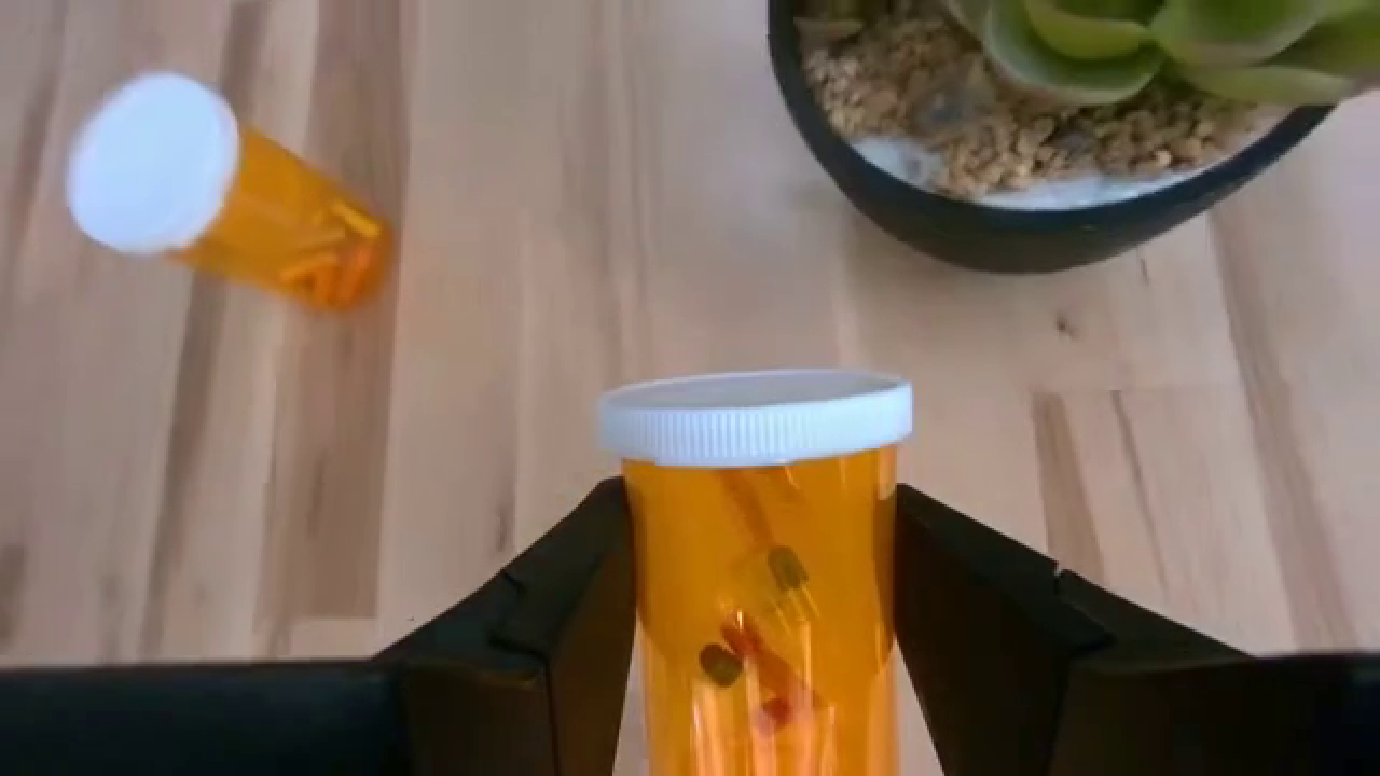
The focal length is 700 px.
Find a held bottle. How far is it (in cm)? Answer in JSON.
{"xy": [760, 572], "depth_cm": 8.4}
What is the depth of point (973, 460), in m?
0.16
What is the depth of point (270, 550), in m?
0.21
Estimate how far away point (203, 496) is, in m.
0.22
